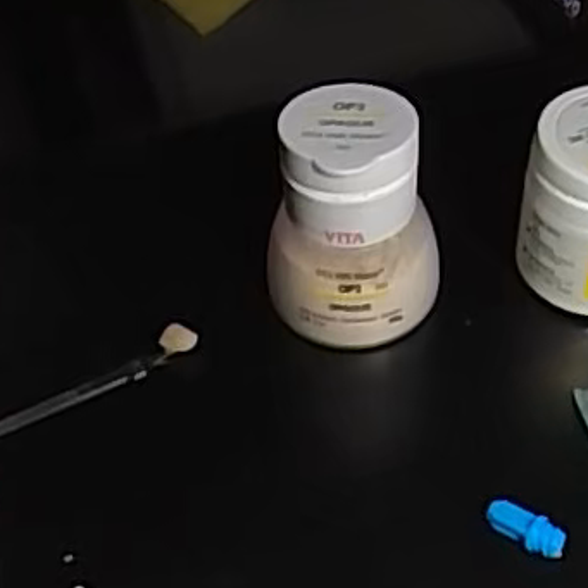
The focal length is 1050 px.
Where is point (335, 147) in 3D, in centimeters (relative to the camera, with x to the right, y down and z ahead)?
(1.0, -3.7, 26.4)

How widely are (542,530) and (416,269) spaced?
7.9 centimetres

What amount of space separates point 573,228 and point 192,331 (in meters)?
0.110

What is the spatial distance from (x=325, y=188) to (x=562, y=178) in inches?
2.50

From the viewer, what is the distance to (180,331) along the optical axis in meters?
0.303

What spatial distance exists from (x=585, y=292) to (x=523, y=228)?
0.082ft

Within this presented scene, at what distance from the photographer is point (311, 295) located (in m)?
0.291

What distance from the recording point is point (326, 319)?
294 millimetres

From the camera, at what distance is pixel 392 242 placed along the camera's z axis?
0.284 metres

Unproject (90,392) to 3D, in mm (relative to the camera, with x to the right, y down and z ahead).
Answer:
(-57, 27, 302)

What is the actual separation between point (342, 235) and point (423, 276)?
3.5 cm

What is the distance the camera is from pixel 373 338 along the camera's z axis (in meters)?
0.299

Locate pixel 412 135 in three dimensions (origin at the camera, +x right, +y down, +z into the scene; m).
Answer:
(0.030, -0.040, 0.265)

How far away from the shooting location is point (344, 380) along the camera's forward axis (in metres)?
0.307

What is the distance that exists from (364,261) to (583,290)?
0.063m

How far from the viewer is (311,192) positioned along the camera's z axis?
10.55 inches

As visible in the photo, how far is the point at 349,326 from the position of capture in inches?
11.62

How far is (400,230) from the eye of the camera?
28.2cm
